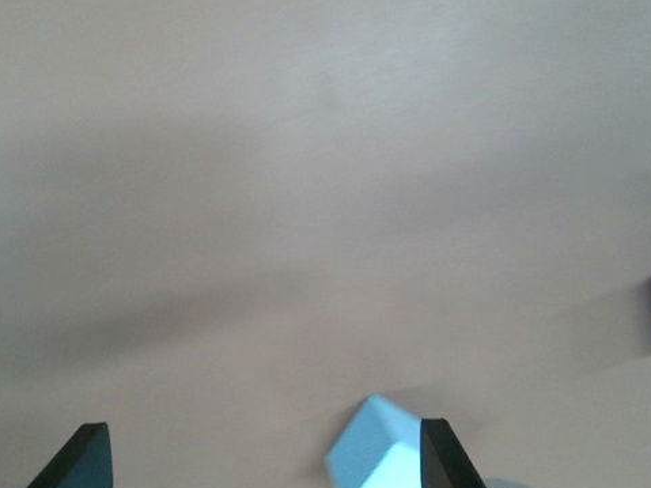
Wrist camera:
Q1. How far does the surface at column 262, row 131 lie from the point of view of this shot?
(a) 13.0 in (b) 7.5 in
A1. a

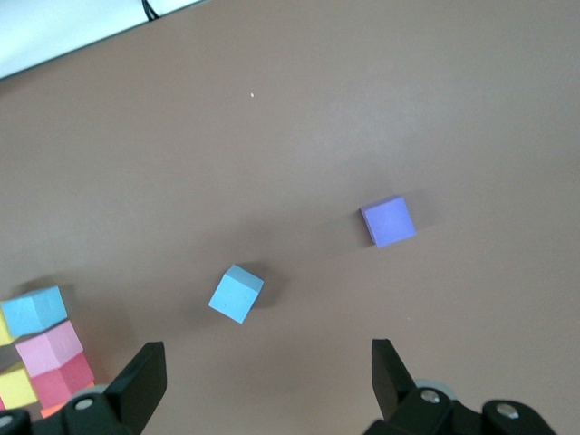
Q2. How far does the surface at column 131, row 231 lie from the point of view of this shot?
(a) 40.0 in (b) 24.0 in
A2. b

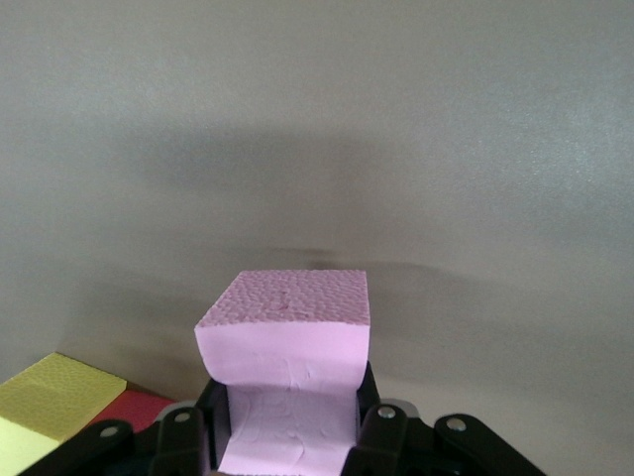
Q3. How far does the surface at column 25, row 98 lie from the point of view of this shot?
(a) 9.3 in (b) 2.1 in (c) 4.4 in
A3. a

